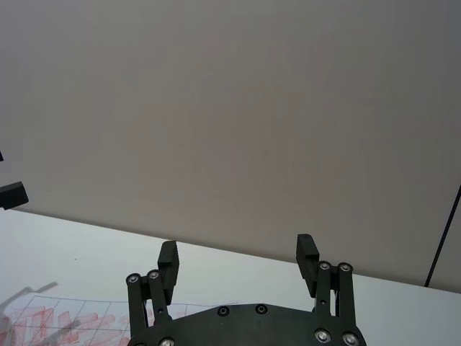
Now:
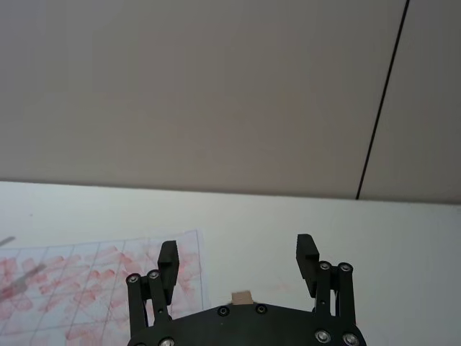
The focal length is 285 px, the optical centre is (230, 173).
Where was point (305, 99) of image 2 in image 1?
[369, 172]
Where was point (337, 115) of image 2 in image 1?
[406, 192]
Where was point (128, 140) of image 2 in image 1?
[177, 195]
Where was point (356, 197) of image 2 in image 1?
[425, 285]
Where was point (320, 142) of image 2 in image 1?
[384, 219]
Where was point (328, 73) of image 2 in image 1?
[398, 147]
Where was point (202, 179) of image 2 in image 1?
[247, 241]
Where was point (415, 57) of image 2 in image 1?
out of view
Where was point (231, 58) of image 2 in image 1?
[290, 124]
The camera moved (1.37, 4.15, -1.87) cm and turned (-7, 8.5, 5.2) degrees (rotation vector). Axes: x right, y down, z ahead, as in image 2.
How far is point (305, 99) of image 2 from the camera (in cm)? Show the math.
Match in image 1: (369, 172)
Lens distortion: small
Corrected for the turn = (369, 172) rotated by (7, -8.5, -5.2) degrees = (319, 128)
Parallax in y = 128 - 99 = 29 px
Pixels from centre = 128 - 173 = -45 px
Depth = (focal length · move down - pixels from centre · move ahead) / parallax = (285 · 4.15 - (-45) · (-1.87)) / 29 = (1182.75 - 84.15) / 29 = 1098.6 / 29 = 37.9 cm
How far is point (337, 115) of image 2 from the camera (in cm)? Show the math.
Match in image 1: (406, 192)
Lens distortion: small
Corrected for the turn = (406, 192) rotated by (7, -8.5, -5.2) degrees = (352, 144)
Parallax in y = 144 - 115 = 29 px
Pixels from centre = 144 - 173 = -29 px
Depth = (focal length · move down - pixels from centre · move ahead) / parallax = (285 · 4.15 - (-29) · (-1.87)) / 29 = (1182.75 - 54.23) / 29 = 1128.52 / 29 = 38.9 cm
